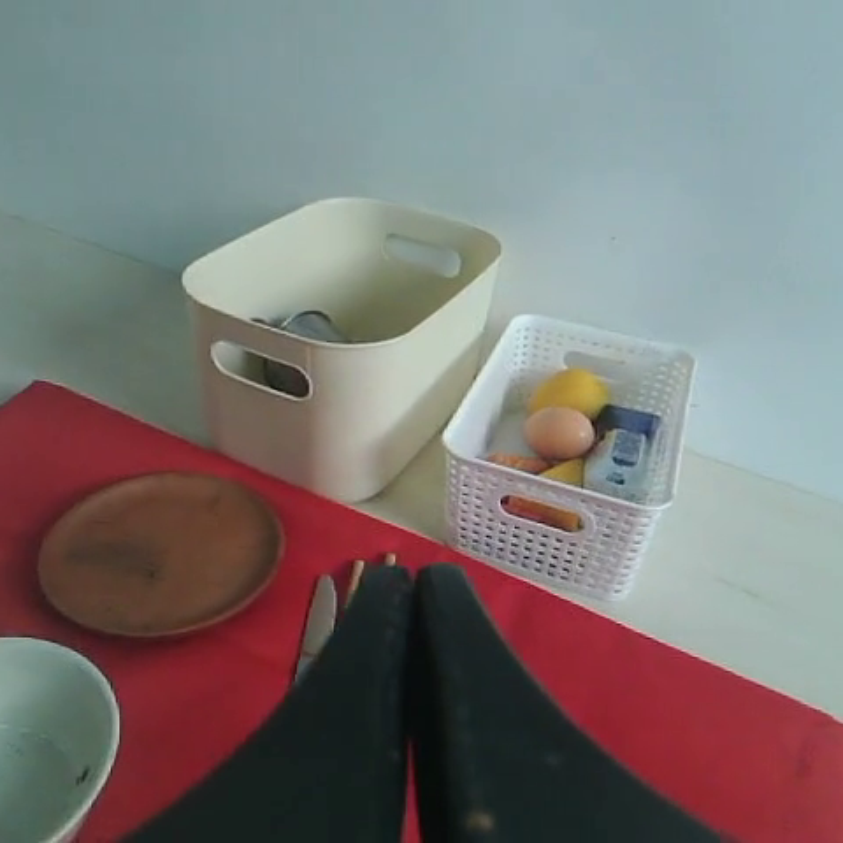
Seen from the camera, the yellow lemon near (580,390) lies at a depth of 68 cm.
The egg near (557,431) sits 65 cm from the camera.
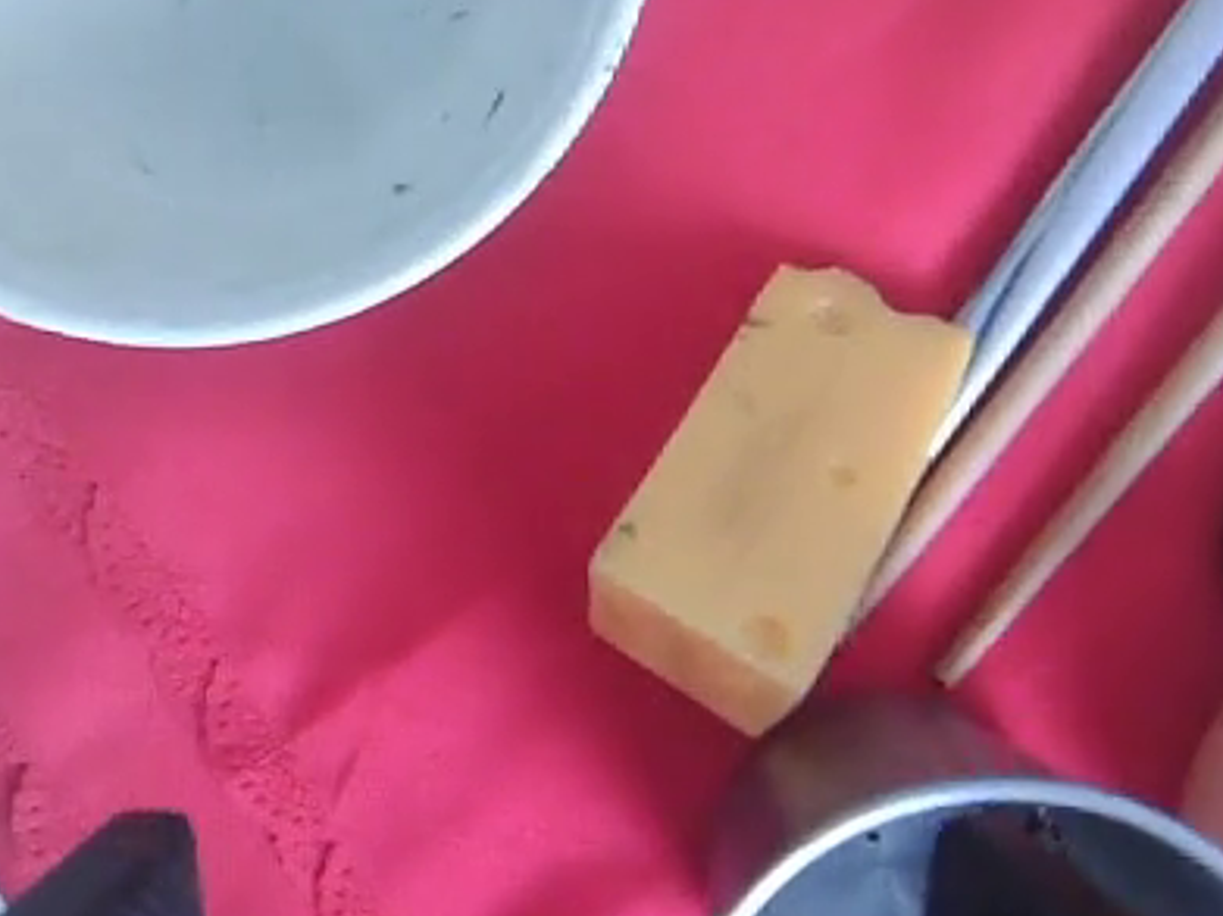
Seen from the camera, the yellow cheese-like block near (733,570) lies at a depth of 21 cm.
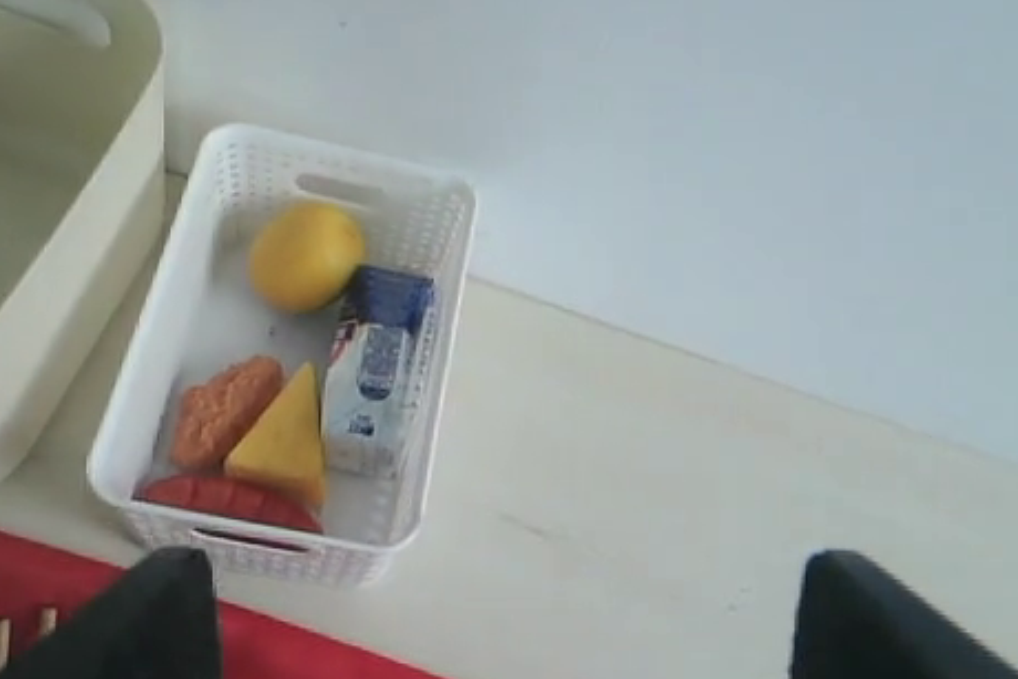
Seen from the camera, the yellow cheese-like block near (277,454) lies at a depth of 54 cm.
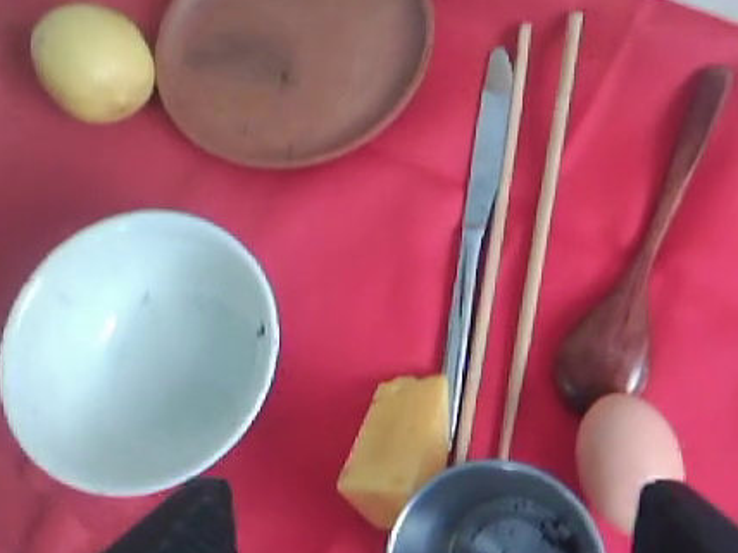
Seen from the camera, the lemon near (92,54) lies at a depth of 42 cm.
